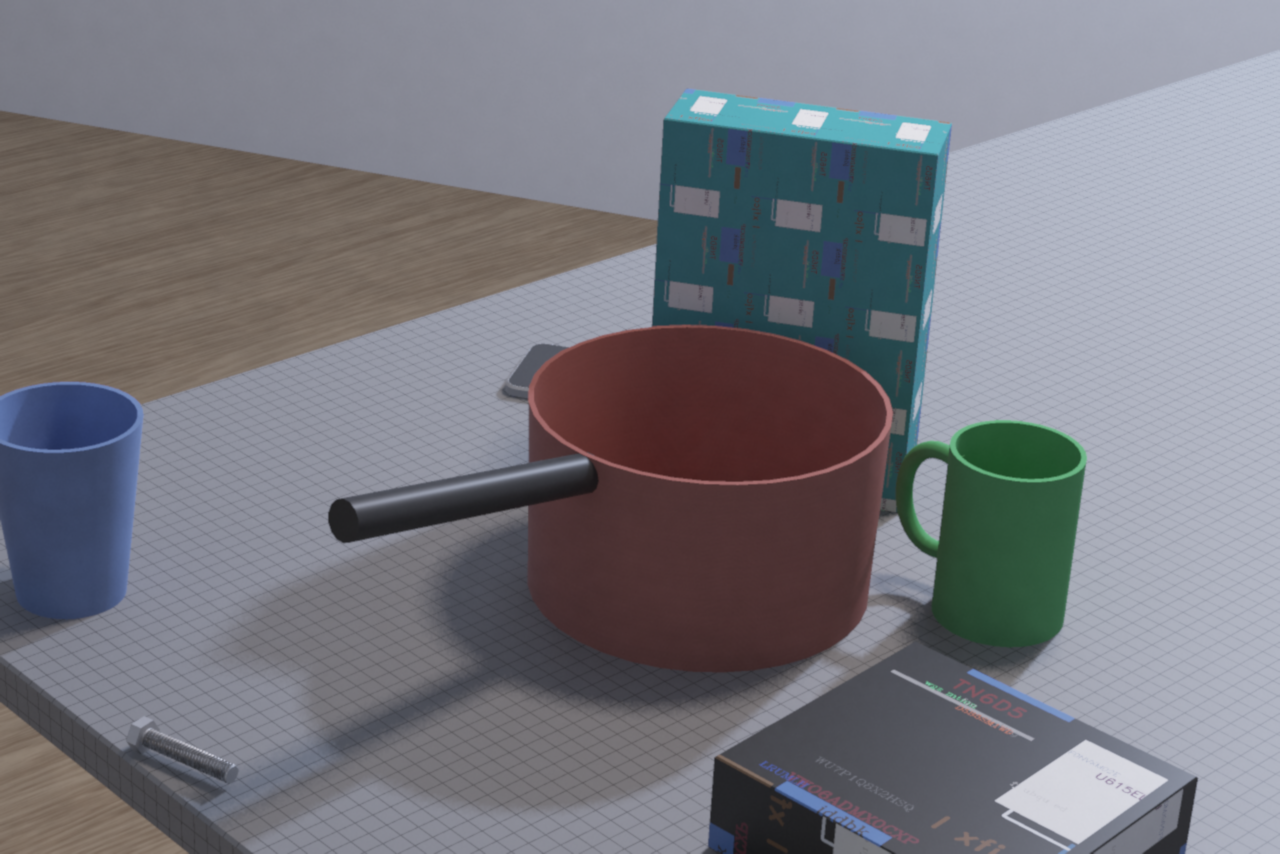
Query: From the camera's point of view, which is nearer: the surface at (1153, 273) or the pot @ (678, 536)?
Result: pot @ (678, 536)
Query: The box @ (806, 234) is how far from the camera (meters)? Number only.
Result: 1.51
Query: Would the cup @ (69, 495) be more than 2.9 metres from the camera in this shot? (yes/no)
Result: no
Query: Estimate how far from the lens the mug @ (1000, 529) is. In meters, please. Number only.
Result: 1.41
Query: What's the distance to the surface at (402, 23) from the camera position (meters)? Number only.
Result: 4.05
